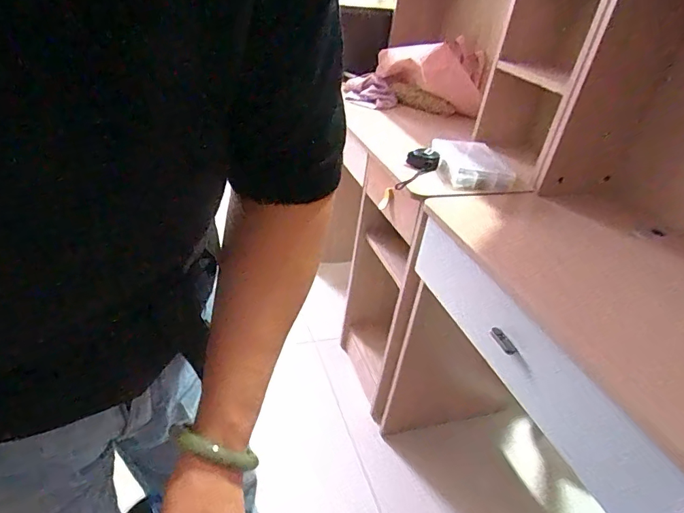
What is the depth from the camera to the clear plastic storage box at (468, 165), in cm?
103.4
